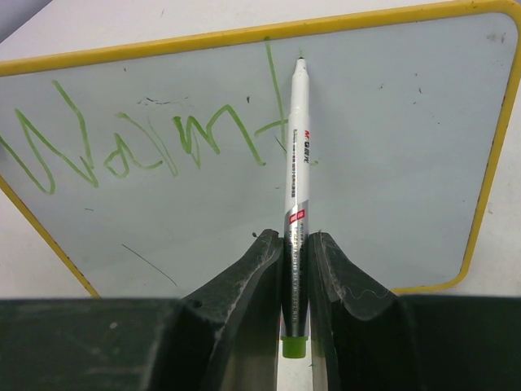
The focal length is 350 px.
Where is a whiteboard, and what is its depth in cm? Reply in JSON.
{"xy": [384, 163], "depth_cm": 20.7}
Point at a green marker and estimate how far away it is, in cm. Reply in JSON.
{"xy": [298, 163], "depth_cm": 14.5}
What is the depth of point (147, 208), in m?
0.226
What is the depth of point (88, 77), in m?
0.171
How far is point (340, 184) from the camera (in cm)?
21.7
